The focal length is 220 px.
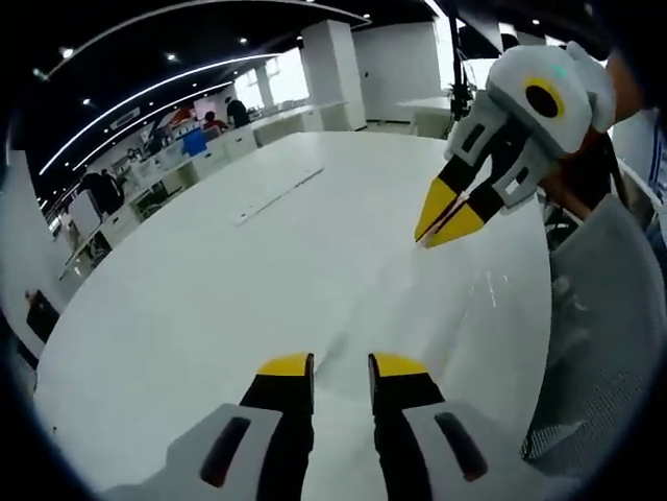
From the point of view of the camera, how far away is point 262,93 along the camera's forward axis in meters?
4.740

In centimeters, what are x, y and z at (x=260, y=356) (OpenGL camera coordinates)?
(-9.1, -12.2, -22.4)

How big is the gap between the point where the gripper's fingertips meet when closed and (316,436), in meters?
0.127

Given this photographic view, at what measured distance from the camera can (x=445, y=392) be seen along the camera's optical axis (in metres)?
0.163

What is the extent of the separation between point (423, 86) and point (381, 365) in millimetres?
5245

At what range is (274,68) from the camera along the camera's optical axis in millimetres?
4042

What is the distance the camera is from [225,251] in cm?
38.9

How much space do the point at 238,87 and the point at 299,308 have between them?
7.355 meters

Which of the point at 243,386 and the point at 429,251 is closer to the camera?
the point at 243,386

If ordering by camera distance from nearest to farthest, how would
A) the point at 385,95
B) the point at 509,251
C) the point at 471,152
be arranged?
the point at 471,152 → the point at 509,251 → the point at 385,95

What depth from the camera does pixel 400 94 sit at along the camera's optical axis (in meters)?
3.871

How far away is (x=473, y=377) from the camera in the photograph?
0.166m

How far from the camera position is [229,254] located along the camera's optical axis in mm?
378

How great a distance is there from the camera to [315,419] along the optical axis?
0.545ft

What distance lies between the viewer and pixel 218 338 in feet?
0.808

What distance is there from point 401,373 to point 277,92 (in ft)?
20.672

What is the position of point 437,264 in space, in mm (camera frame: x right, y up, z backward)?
(137, -18, -285)

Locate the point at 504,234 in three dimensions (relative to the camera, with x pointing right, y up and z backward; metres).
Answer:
(0.288, 0.029, -0.303)

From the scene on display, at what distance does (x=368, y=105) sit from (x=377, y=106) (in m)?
0.246

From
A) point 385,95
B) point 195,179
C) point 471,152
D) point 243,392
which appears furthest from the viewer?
point 385,95

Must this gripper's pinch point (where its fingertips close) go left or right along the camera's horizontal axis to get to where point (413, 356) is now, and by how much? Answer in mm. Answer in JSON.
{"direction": "right", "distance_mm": 79}

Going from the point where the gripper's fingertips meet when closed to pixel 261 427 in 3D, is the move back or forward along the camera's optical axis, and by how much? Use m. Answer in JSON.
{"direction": "back", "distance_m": 0.076}

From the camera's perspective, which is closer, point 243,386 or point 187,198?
point 243,386

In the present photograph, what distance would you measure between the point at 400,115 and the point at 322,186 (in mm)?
4919

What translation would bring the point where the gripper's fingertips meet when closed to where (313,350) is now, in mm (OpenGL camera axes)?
(-25, -58, -100)

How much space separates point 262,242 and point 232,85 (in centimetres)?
735.4

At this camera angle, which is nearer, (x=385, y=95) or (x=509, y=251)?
(x=509, y=251)
